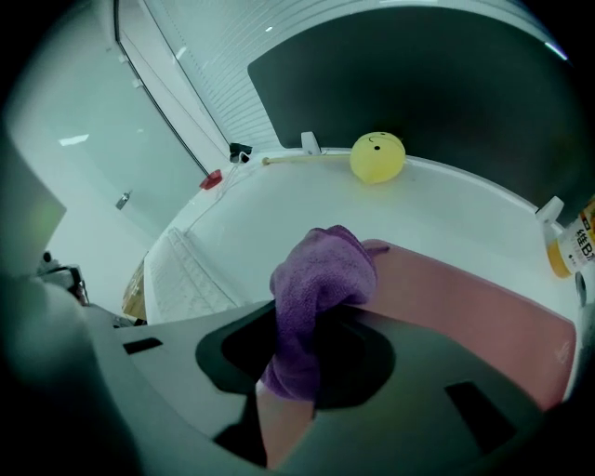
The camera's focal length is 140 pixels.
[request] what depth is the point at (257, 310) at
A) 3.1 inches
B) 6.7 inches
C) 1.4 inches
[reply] A)
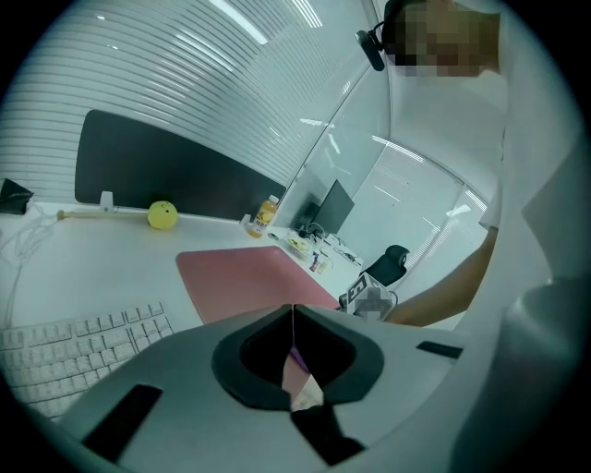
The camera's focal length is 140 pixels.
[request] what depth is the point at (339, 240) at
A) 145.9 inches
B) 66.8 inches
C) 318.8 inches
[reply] B)
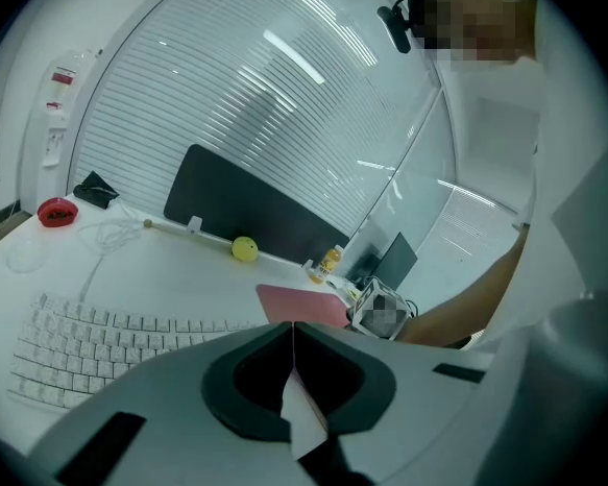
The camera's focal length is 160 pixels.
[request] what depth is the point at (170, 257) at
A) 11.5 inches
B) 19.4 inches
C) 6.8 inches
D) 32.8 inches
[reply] A)
